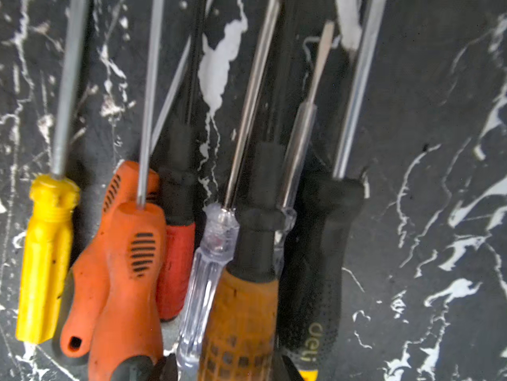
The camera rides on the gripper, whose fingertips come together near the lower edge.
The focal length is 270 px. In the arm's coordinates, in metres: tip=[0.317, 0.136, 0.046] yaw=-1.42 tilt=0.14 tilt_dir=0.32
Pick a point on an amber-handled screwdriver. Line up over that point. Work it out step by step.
Amber-handled screwdriver: at (238, 347)
Where the gripper would land: (227, 370)
Gap right in the image ≈ 0.004 m
Gap up in the image ≈ 0.012 m
Image right, in the arm's axes = (cos(yaw), sin(yaw)) = (cos(-1.42), sin(-1.42)) = (0.150, -0.989)
Image up, in the arm's axes = (-sin(yaw), cos(yaw)) = (0.989, 0.150)
Move = gap right × image right + gap up × image up = 0.004 × (0.150, -0.989) + 0.012 × (0.989, 0.150) = (0.012, -0.002) m
New position = tip + move = (0.317, 0.136) + (0.012, -0.002) = (0.329, 0.134) m
Length of the move = √(0.012² + (-0.002)²) = 0.012 m
Lined up before moving (within 0.02 m)? 0.012 < 0.02, so yes
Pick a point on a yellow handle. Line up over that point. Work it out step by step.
Yellow handle: at (46, 260)
Where the gripper would land: (227, 370)
Gap right in the image ≈ -0.071 m
Gap up in the image ≈ 0.029 m
Image right, in the arm's axes = (cos(yaw), sin(yaw)) = (cos(-1.42), sin(-1.42)) = (0.150, -0.989)
Image up, in the arm's axes = (-sin(yaw), cos(yaw)) = (0.989, 0.150)
Move = gap right × image right + gap up × image up = -0.071 × (0.150, -0.989) + 0.029 × (0.989, 0.150) = (0.018, 0.075) m
New position = tip + move = (0.317, 0.136) + (0.018, 0.075) = (0.335, 0.211) m
Length of the move = √(0.018² + 0.075²) = 0.077 m
Lined up before moving (within 0.02 m)? 0.077 ≥ 0.02, so no
